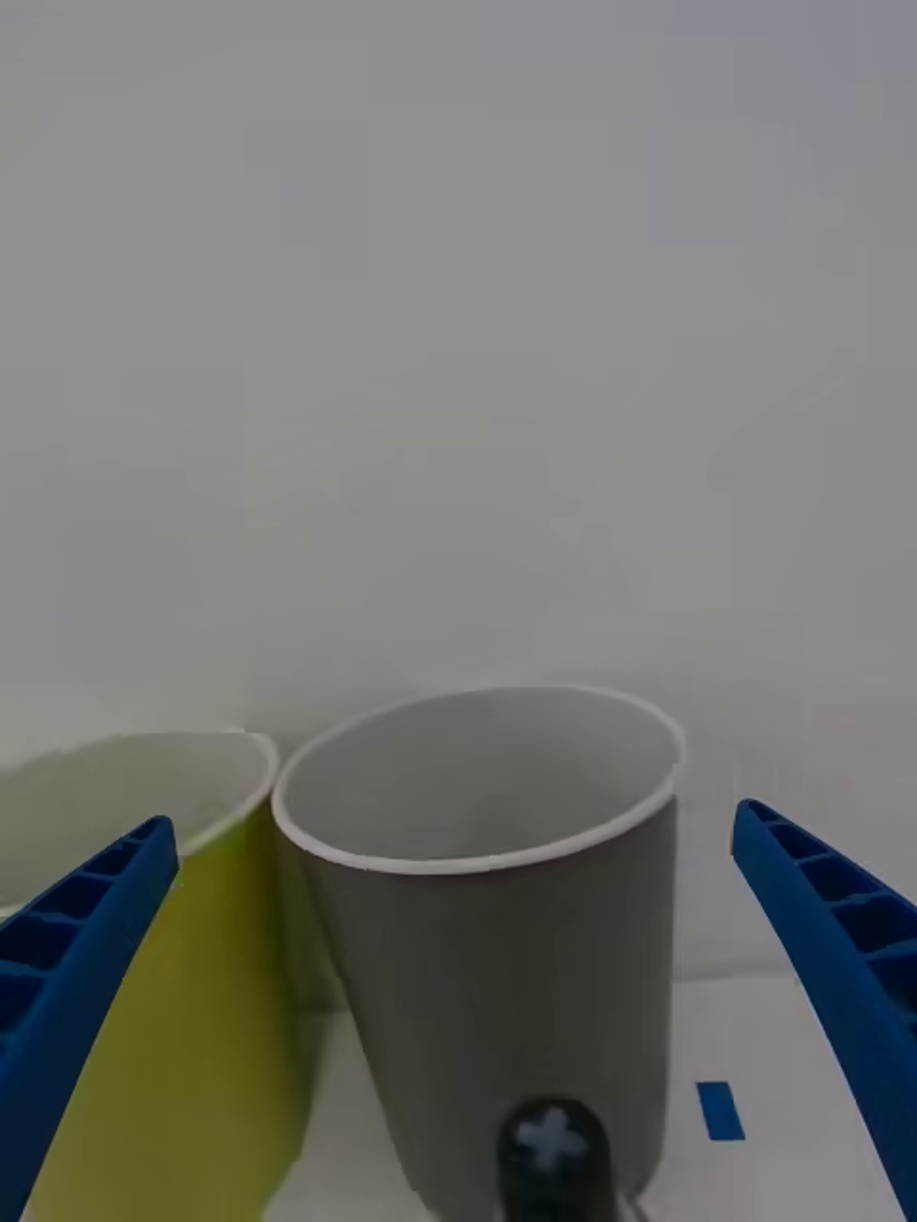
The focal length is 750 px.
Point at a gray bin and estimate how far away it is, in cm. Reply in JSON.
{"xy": [499, 898], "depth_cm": 28.9}
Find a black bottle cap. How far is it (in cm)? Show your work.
Pixel: (554, 1146)
Opposite edges: (497, 1159), (610, 1159)
Span in the image = 610 − 497 = 113 px
Actual span ≈ 2.9 cm
Distance = focal length × actual span / span in the image = 750 × 2.9 / 113 = 19.2 cm
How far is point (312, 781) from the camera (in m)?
0.406
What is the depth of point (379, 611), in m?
0.449
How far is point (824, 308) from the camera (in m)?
0.400
